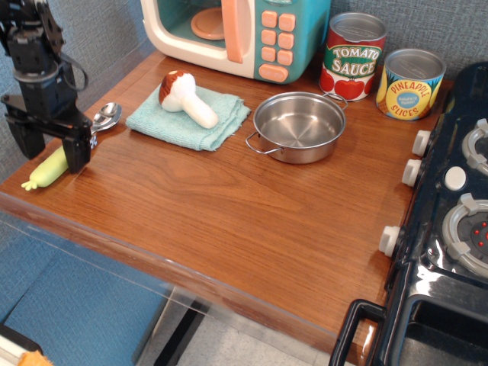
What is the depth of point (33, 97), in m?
0.438
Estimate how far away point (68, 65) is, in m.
0.450
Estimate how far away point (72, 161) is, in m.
0.473
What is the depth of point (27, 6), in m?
0.359
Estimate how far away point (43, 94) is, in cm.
43.1
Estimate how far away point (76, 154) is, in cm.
46.4
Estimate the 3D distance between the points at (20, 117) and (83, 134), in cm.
7.1
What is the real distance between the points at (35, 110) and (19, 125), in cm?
3.6
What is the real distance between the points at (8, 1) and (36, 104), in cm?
11.9
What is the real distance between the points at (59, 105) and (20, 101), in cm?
4.5
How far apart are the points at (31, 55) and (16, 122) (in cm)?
9.1
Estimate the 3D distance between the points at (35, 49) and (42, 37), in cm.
1.3
